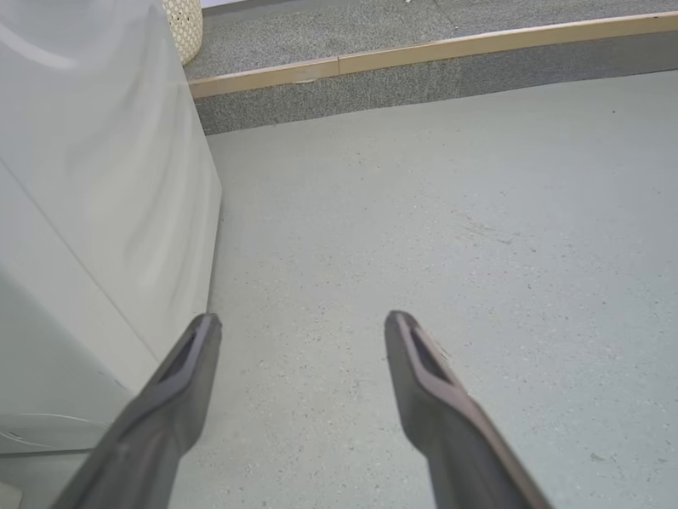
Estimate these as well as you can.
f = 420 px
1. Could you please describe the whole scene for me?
The view looks down past two dark gripper fingers onto a pale grey, lightly speckled floor with a few scuff marks. On the left stands a glossy white object with a wavy, rippled side. Along the back runs a low step covered in grey carpet-like material with a light wood-coloured edge, and part of a woven cream item shows at the top left.
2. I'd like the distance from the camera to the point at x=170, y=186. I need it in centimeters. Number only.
43.3
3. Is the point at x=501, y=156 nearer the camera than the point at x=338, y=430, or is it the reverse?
point at x=338, y=430
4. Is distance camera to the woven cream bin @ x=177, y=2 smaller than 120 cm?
yes
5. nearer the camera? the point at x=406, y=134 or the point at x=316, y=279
point at x=316, y=279
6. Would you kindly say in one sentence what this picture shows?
It shows a gripper's two fingers above a pale grey floor, with a white rippled object on the left and a grey raised step at the back.
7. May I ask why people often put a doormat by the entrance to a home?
It lets people wipe dirt and moisture off their shoes before going inside.
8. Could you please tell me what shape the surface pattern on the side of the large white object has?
Wavy, curved ripples.
